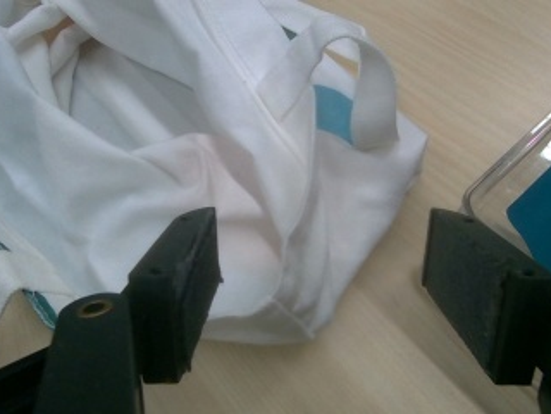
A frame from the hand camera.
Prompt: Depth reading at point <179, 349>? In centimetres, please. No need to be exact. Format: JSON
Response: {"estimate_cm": 7}

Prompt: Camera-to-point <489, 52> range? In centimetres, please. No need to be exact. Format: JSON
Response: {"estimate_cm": 29}

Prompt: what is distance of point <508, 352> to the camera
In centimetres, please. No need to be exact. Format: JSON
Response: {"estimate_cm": 7}

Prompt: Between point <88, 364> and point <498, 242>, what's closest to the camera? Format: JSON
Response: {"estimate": "point <88, 364>"}

